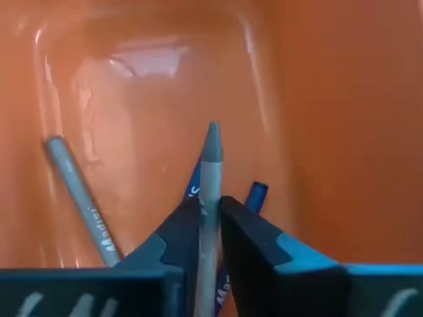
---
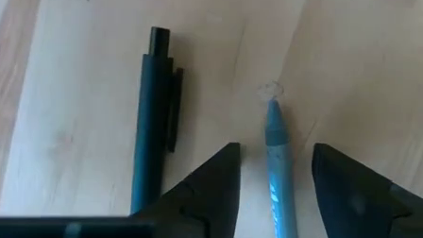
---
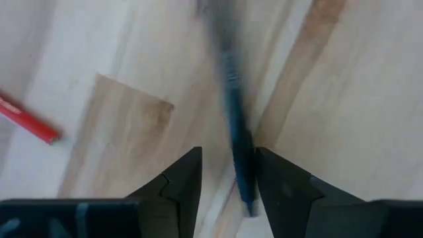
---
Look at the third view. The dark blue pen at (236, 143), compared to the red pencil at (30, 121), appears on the right side in the image.
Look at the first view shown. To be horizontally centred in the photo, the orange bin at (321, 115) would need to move left.
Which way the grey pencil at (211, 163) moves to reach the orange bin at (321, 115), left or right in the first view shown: right.
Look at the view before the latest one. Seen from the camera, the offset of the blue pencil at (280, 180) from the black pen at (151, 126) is 4 centimetres right, 2 centimetres down and 0 centimetres forward.
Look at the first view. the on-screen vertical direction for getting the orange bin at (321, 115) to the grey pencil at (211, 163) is down
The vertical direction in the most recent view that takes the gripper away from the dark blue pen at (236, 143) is down.
